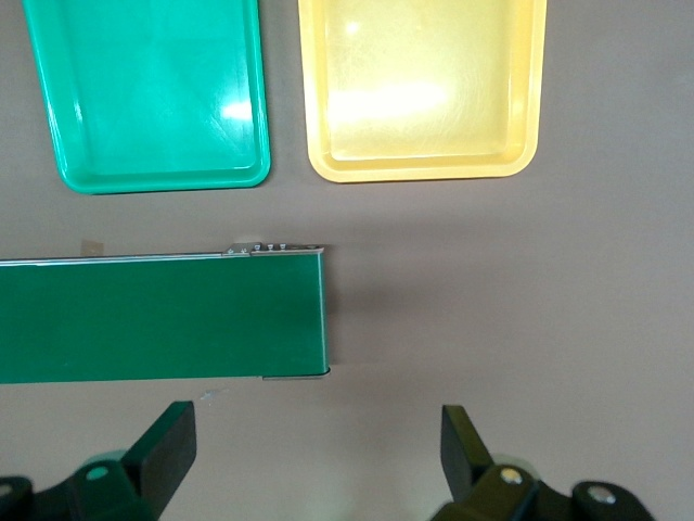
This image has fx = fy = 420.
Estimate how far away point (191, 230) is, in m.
0.536
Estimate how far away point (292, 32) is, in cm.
47.8
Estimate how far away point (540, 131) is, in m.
0.504
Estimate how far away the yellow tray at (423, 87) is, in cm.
47.4
